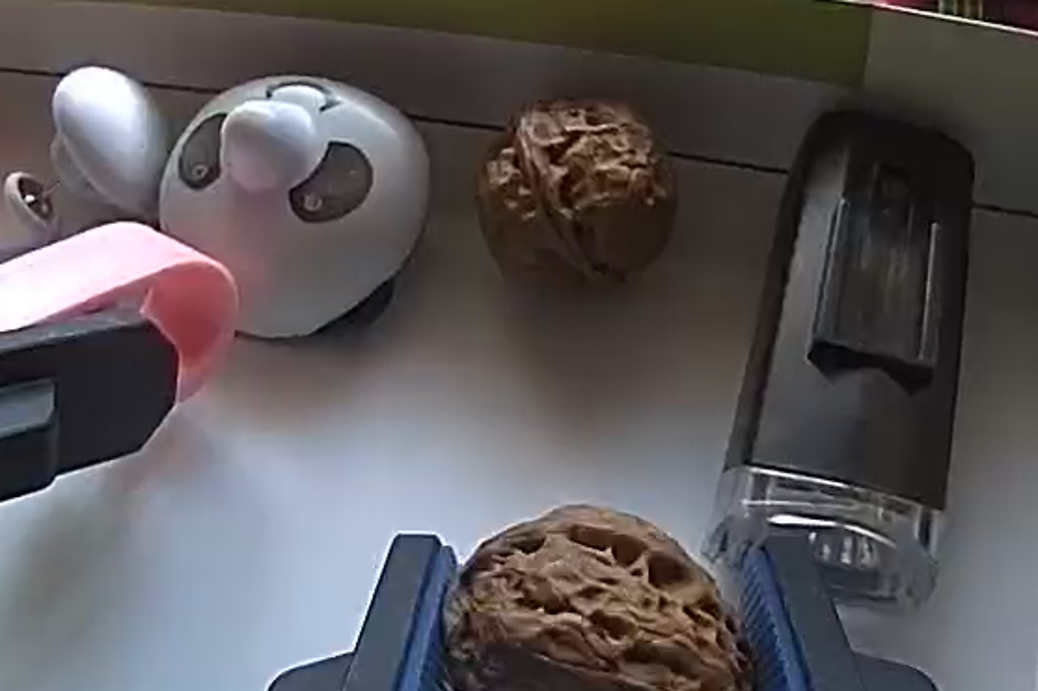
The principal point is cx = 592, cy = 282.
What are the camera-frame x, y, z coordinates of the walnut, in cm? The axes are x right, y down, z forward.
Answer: (-0.1, -1.2, 15.1)
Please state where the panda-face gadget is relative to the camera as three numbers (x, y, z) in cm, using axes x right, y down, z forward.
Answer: (-4.1, -1.3, 15.9)
